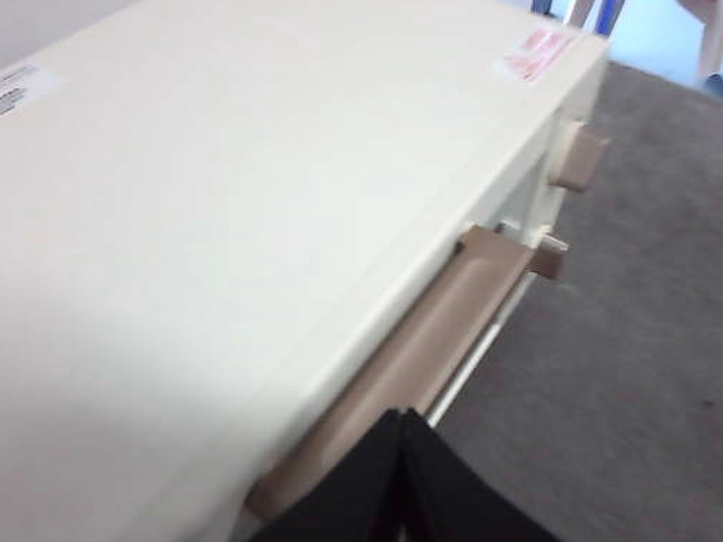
Between the spot at [639, 129] and the spot at [90, 479], the one lying at greater depth is the spot at [639, 129].
The scene depth at the spot at [293, 535] is 82 millimetres.
Of the spot at [335, 402] and the spot at [571, 505], the camera is farther from the spot at [571, 505].
From the lens, the spot at [705, 43] is about 1577 millimetres away.
Relative to the camera, the spot at [549, 221] sits at a depth of 391 millimetres.
